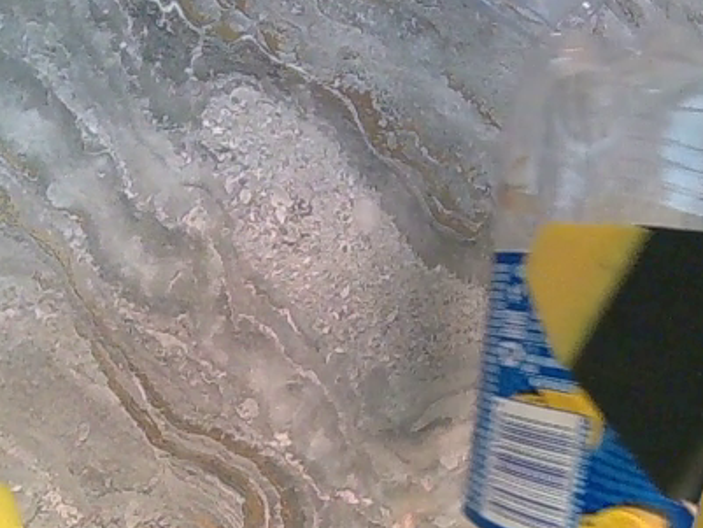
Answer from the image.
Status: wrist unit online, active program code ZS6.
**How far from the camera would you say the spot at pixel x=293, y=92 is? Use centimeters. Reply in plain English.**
Estimated at 20.2cm.

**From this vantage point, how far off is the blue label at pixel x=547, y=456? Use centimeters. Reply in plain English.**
17.4cm.

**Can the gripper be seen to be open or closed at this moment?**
It cannot be determined with certainty, because the gripper's jaws are not clearly visible in full.

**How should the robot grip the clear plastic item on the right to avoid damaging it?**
Gently, without squeezing hard

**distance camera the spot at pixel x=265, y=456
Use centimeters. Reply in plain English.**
About 18.9cm from the camera.

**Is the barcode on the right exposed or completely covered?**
The barcode is exposed.

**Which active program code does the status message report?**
The reported active program code is ZS6.

